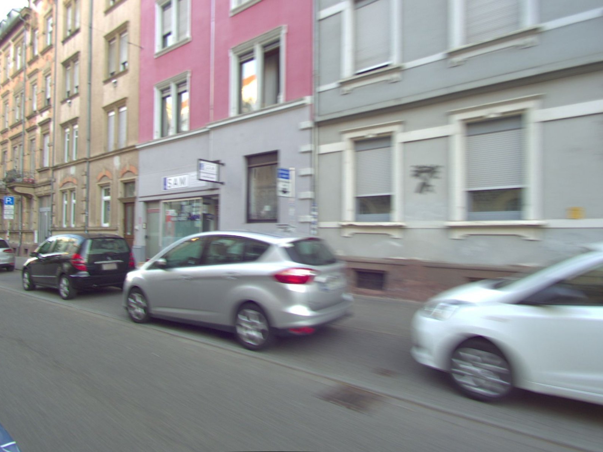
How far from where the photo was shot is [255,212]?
12.1 meters

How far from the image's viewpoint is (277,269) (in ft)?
16.0

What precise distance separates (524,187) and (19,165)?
29.5 meters

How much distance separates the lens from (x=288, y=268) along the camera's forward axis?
4838 mm

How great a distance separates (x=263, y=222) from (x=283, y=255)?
6.46 m

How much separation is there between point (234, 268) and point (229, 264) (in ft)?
0.37

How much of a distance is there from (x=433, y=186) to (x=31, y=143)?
1017 inches

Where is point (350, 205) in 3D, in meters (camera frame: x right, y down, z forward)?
(1.22, -0.49, 9.52)

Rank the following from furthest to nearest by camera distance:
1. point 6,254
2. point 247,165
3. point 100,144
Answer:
point 100,144 > point 6,254 > point 247,165

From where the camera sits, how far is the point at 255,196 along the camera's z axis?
12.2 m

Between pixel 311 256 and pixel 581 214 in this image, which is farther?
pixel 581 214

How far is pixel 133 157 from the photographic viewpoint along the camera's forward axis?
15.7 metres

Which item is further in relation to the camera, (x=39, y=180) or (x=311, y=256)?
(x=39, y=180)

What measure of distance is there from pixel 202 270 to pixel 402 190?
5.15 metres

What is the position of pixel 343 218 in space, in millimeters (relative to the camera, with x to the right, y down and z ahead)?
(1059, -183, 9605)

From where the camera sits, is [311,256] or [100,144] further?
[100,144]

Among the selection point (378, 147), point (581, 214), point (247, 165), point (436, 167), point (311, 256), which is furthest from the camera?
point (247, 165)

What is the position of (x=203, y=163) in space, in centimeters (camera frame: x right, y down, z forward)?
(-303, -188, 1147)

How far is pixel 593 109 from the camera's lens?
684cm

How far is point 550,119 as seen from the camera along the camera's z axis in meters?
7.19

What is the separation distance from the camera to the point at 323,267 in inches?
202

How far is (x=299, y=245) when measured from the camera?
509 centimetres

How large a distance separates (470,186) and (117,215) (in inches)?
567
